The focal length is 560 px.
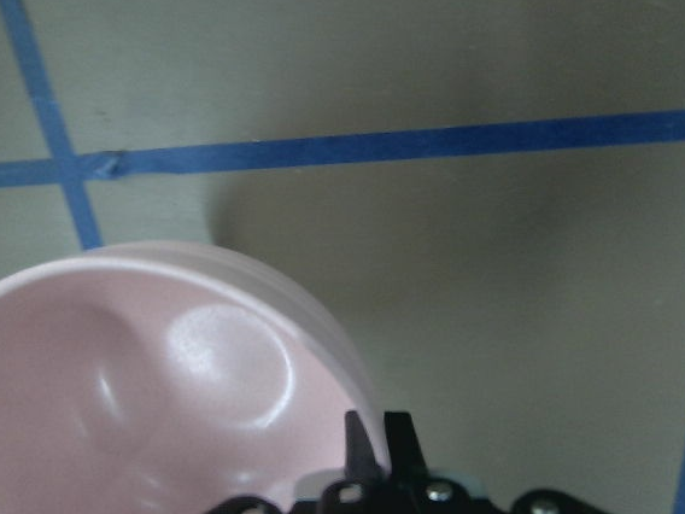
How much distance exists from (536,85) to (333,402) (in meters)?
0.119

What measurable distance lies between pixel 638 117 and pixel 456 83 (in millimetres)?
58

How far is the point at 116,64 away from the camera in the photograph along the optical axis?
0.620ft

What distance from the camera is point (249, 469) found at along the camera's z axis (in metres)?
0.196

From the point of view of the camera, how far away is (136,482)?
0.620 ft

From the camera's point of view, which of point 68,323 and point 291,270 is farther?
point 291,270

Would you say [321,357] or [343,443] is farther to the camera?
[343,443]

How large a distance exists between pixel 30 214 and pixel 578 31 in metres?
0.207

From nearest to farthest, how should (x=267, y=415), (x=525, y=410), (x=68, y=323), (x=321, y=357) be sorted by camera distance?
1. (x=321, y=357)
2. (x=68, y=323)
3. (x=267, y=415)
4. (x=525, y=410)

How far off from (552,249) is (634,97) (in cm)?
5.6

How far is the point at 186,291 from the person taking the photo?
0.179 metres

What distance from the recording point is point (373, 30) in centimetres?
17.4

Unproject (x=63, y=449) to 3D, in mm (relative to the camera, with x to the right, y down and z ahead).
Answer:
(-88, 60, 176)

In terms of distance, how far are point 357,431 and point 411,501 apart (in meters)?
0.032

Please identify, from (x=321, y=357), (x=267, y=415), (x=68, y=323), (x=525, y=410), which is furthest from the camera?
(x=525, y=410)

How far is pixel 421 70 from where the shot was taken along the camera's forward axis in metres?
0.178

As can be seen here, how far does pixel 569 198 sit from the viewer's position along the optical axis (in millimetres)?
190

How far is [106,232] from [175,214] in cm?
3.1

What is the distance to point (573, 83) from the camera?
174 millimetres

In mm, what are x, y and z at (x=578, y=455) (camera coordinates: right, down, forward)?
(99, 83, 237)

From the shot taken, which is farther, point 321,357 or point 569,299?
point 569,299

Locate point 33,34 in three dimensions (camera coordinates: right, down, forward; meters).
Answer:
(-0.106, -0.076, 0.188)

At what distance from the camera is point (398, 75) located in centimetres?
17.9
